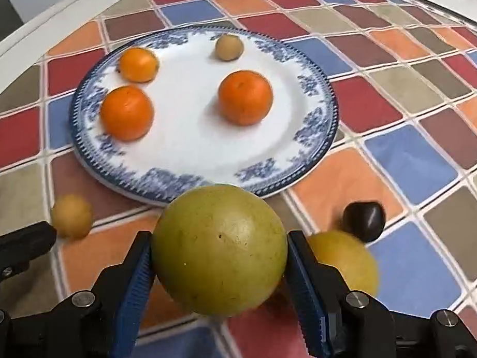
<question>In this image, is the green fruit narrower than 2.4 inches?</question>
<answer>yes</answer>
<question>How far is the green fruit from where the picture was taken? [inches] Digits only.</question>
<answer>3.5</answer>
